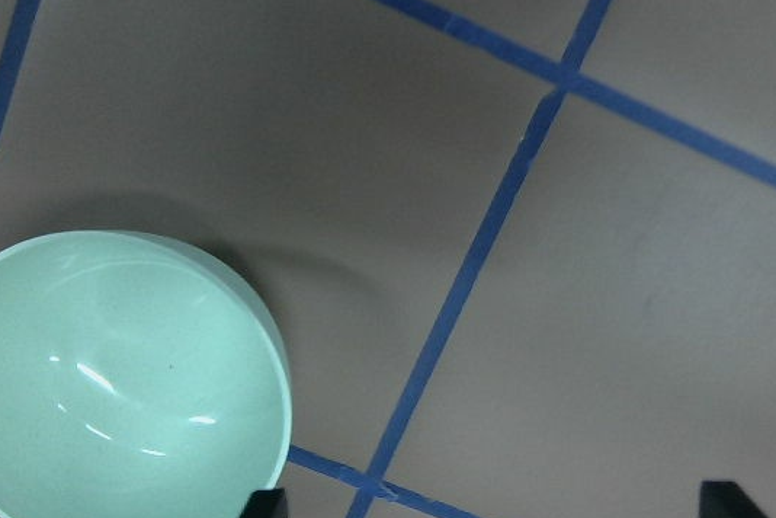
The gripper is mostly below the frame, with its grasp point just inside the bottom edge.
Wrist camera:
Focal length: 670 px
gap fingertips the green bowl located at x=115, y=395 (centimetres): 25
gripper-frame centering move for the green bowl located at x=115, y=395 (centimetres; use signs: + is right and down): [-17, 3]
